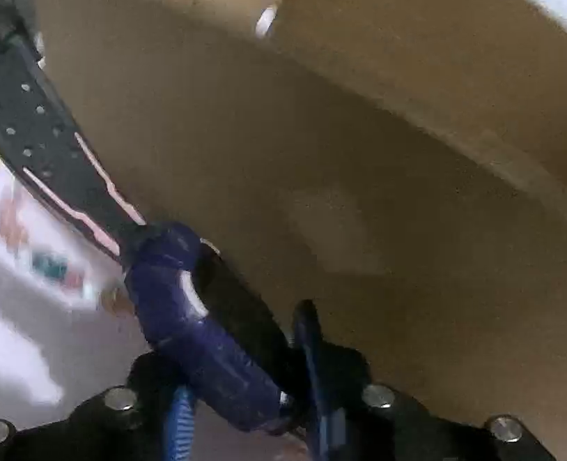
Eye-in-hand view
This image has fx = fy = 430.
Find the distance between the dark blue wristwatch at (181, 304) and the camera.
3.5 inches
Of the spot at (261, 108) and the spot at (533, 99), is the latter farther from the camera? True or false?
True
i need the depth for the spot at (474, 98)
11.6 inches
Please report the distance between the lens and the spot at (336, 263).
5.5 inches
Which one is deeper in the image, the spot at (90, 56) or the spot at (113, 408)?
The spot at (90, 56)
